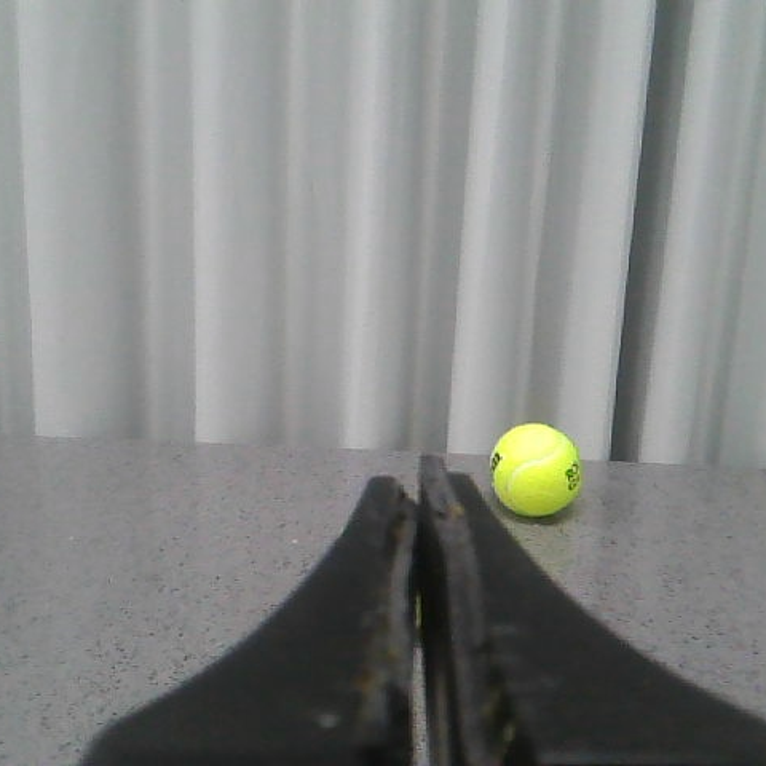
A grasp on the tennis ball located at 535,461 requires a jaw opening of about six centimetres.
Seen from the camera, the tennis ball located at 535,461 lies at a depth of fifty-six centimetres.
